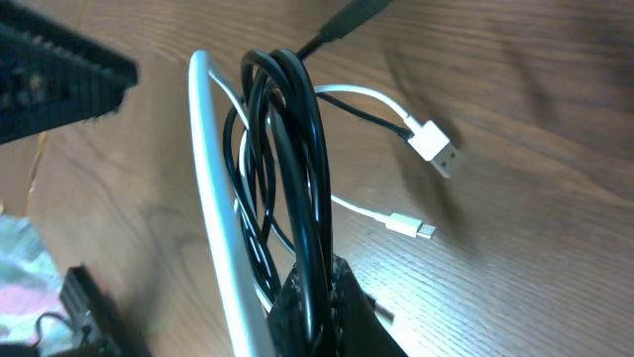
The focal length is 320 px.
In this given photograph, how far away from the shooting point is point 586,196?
0.191 m

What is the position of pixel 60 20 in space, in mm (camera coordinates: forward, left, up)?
(695, 552, 342)

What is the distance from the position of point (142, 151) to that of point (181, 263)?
0.198 m

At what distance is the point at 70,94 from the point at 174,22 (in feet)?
1.387

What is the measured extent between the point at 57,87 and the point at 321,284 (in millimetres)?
127

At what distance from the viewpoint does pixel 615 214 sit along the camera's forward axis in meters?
0.183

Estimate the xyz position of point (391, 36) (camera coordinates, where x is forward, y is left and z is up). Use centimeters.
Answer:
(27.6, -6.7, 12.1)

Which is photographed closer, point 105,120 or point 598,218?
point 598,218

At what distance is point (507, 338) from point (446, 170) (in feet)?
0.384

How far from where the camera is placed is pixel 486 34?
0.233 metres

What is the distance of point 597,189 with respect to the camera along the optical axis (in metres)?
0.188

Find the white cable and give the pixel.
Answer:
(212, 198)

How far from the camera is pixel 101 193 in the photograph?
55.3 cm

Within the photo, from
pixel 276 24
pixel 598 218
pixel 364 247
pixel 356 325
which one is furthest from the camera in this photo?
pixel 276 24

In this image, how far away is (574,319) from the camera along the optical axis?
18.8 centimetres

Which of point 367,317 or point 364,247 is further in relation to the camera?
point 364,247

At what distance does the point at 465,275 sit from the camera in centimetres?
22.3

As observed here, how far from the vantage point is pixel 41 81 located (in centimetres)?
12.0
